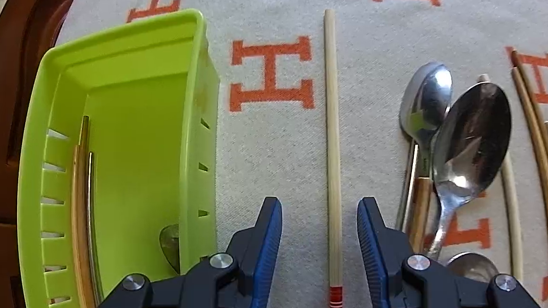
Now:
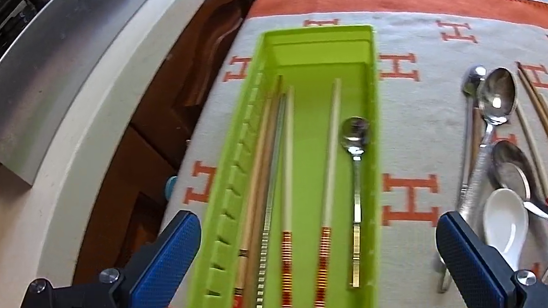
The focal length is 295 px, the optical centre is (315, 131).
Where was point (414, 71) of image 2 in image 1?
[304, 81]
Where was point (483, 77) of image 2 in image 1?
[446, 103]
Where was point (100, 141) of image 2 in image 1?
out of view
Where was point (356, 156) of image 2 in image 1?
hidden
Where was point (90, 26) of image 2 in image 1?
out of view
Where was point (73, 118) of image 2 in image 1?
out of view
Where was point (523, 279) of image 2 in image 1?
on the gripper
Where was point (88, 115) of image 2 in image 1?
out of view
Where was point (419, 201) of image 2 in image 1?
out of view
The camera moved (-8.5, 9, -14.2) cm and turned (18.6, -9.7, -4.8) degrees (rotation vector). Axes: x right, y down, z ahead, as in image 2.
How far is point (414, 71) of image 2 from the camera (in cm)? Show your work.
In image 1: (304, 81)
Lens distortion: too large to triangulate
Depth ~ 29.8 cm
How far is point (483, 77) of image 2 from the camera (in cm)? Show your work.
In image 1: (446, 103)
Lens distortion: too large to triangulate
Depth ~ 26.7 cm
